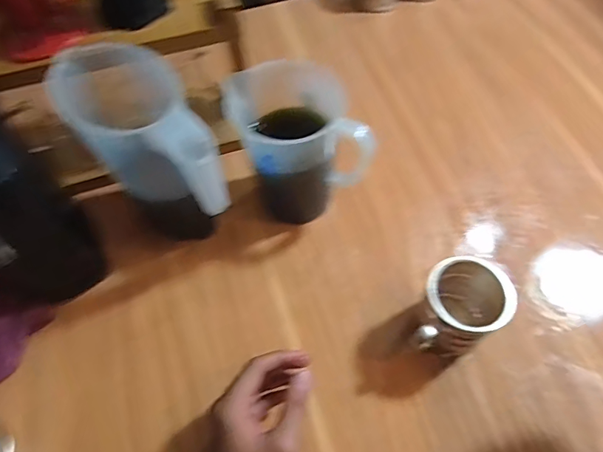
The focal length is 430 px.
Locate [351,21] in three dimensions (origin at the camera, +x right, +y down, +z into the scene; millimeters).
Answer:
(85, -351, 739)

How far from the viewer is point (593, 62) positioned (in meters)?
0.680

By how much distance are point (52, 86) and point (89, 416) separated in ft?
1.082

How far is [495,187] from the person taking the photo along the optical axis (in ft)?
1.864

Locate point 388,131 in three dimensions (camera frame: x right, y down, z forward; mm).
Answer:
(125, -136, 623)

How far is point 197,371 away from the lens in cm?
46.7

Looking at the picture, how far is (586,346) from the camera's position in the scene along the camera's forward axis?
0.457m

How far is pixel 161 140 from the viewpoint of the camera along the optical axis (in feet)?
1.211

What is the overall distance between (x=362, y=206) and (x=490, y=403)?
26.4cm

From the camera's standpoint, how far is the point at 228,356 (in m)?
0.473

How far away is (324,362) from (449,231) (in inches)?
8.83

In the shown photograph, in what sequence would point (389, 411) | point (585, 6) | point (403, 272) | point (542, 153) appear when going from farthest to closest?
1. point (585, 6)
2. point (542, 153)
3. point (403, 272)
4. point (389, 411)

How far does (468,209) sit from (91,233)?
47.5 cm

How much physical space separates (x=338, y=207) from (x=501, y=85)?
0.349 m

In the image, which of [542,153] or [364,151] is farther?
[542,153]

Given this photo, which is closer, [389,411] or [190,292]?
[389,411]

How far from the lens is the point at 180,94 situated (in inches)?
15.86

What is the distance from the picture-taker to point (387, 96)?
0.667m

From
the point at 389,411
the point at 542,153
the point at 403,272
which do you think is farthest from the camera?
the point at 542,153

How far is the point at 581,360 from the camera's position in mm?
450

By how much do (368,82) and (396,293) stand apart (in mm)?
354

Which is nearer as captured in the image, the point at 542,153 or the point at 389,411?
the point at 389,411

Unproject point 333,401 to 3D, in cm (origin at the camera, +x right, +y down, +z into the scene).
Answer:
(3.3, 17.9, 44.1)
